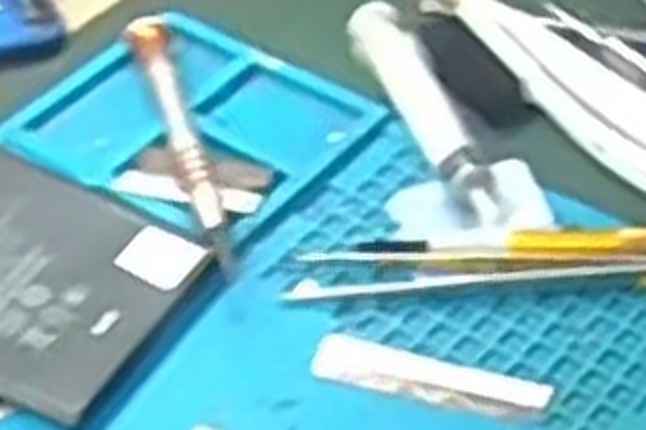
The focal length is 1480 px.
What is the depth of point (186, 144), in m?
0.404
